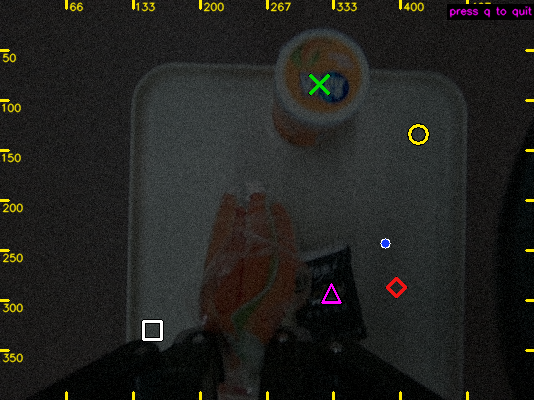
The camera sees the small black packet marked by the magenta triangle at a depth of 0.229 m.
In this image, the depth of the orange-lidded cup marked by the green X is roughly 0.178 m.
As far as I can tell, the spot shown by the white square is 0.255 m from the camera.
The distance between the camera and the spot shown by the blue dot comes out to 0.261 m.
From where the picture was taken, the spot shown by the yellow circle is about 0.262 m away.
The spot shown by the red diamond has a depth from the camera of 0.261 m.
